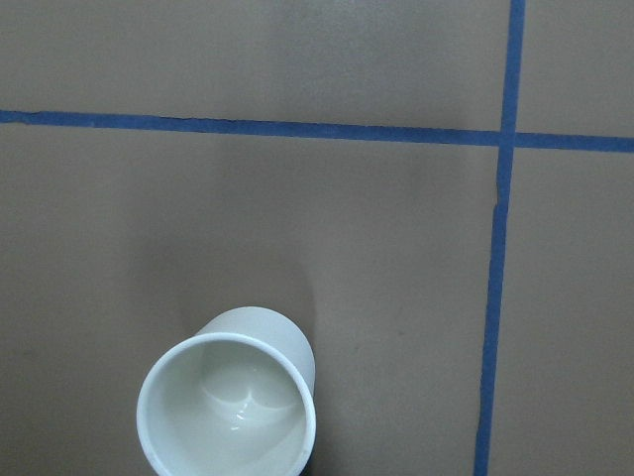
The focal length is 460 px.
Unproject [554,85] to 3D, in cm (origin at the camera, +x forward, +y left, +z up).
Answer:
(30.7, -15.8, 10.1)

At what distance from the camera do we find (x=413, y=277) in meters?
0.32

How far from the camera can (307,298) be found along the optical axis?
324 millimetres

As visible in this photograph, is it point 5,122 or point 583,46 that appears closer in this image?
point 583,46

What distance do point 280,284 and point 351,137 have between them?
113mm

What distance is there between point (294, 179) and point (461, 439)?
219 millimetres

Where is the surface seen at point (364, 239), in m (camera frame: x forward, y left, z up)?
(0.319, -0.032, -0.002)

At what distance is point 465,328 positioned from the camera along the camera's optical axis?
12.62 inches

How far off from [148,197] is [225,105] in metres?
0.09

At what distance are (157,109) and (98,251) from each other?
0.358 ft

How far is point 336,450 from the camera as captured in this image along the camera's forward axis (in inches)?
13.02

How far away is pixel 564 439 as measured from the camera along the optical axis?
0.32 metres

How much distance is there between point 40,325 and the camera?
0.33 metres

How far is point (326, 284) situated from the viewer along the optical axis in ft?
1.06

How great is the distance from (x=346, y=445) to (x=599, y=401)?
0.18m

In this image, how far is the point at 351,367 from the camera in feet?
1.07

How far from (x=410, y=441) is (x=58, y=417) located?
0.26 metres

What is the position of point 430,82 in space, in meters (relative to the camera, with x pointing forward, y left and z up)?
(0.310, -0.076, 0.104)

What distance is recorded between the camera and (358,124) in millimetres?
314
